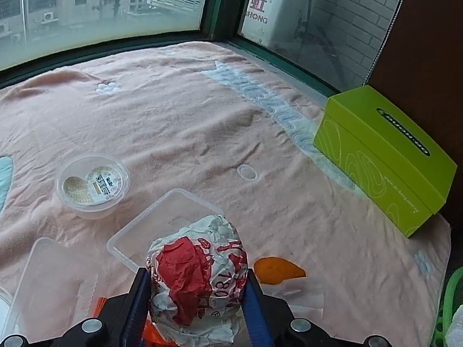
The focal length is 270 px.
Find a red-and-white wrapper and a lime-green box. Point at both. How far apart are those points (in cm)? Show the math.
Red-and-white wrapper: pixel (197, 266), depth ≈ 10.6 cm
Lime-green box: pixel (369, 139), depth ≈ 28.1 cm
Difference in the image plane ≈ 25.0 cm
Depth difference = 28.1 - 10.6 = 17.5 cm
Straight-line distance = √(difference in the image plane² + depth difference²) = √(25.0² + 17.5²) = 30.5 cm
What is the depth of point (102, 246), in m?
0.224
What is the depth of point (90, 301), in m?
0.192
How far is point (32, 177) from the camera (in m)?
0.258
